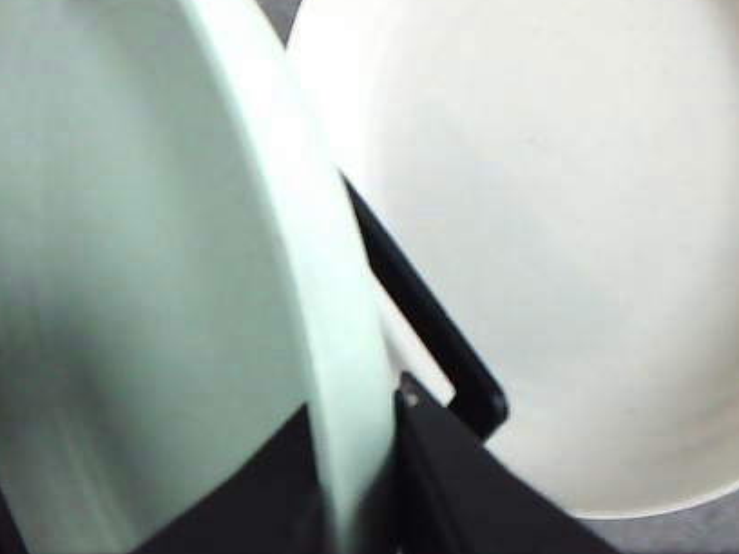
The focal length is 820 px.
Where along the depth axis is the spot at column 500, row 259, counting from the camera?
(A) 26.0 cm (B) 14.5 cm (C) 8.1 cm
A
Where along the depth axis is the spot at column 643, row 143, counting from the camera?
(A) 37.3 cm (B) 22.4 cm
B
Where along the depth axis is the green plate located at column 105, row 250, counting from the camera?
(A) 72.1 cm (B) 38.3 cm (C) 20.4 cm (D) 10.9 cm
C
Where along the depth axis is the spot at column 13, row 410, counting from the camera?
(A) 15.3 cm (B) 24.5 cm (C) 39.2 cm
B
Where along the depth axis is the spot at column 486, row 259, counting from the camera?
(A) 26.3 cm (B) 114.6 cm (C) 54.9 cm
A
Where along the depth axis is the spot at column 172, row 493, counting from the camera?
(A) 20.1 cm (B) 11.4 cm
A
